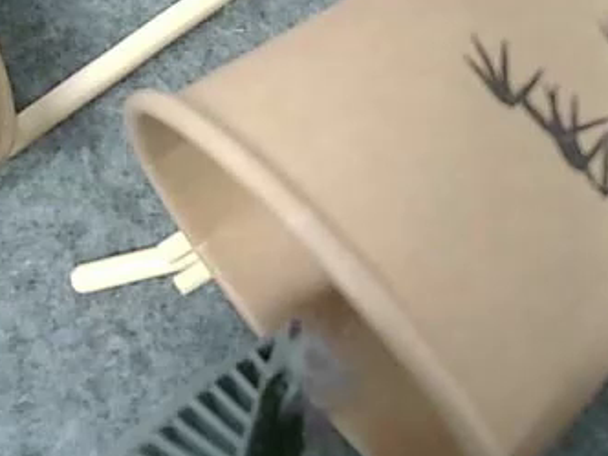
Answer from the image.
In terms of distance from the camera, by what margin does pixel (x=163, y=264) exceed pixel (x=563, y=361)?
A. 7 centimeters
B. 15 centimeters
A
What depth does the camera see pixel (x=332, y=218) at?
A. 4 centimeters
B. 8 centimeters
B
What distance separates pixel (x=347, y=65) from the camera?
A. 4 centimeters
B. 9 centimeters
B
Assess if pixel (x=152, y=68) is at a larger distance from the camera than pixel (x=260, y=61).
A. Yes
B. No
A
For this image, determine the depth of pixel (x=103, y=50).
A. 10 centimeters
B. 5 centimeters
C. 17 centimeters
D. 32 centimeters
C
